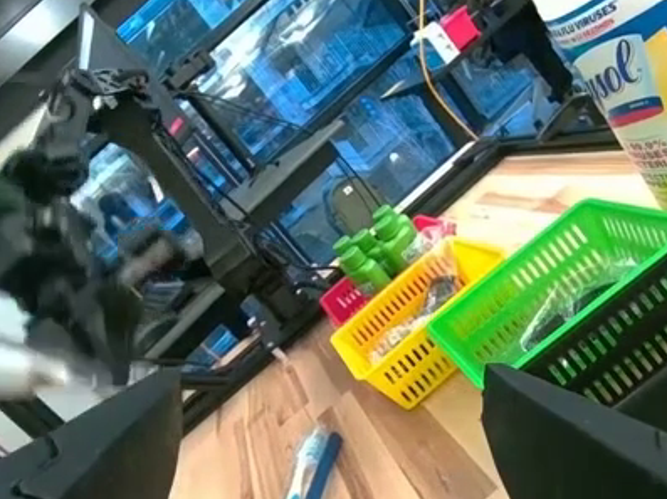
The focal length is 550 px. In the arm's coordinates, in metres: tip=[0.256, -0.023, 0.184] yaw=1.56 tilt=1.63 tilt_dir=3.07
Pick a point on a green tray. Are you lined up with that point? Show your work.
Green tray: at (605, 232)
Where the gripper would land, going straight down: below the picture
Error right in the picture ~ 0.154 m
Error up in the picture ~ 0.287 m
Picture right, in the arm's axes = (cos(yaw), sin(yaw)) = (cos(1.56), sin(1.56)) = (0.011, 1.000)
Picture up, in the arm's axes = (-sin(yaw), cos(yaw)) = (-1.000, 0.011)
Move = error right * picture right + error up * picture up = 0.154 * (0.011, 1.000) + 0.287 * (-1.000, 0.011) = (-0.285, 0.157) m
Target = tip + move = (0.256, -0.023) + (-0.285, 0.157) = (-0.029, 0.134) m
Distance to move = sqrt((-0.285)**2 + 0.157**2) = 0.325 m
Lined up (within 0.02 m)? 0.325 >= 0.02, so no
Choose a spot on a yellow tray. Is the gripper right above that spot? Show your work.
Yellow tray: at (415, 367)
Where the gripper would land, going straight down: below the picture
Error right in the picture ~ -0.014 m
Error up in the picture ~ 0.299 m
Picture right, in the arm's axes = (cos(yaw), sin(yaw)) = (cos(1.56), sin(1.56)) = (0.011, 1.000)
Picture up, in the arm's axes = (-sin(yaw), cos(yaw)) = (-1.000, 0.011)
Move = error right * picture right + error up * picture up = -0.014 * (0.011, 1.000) + 0.299 * (-1.000, 0.011) = (-0.299, -0.011) m
Target = tip + move = (0.256, -0.023) + (-0.299, -0.011) = (-0.043, -0.034) m
Distance to move = sqrt((-0.299)**2 + (-0.011)**2) = 0.299 m
Lined up (within 0.02 m)? 0.299 >= 0.02, so no
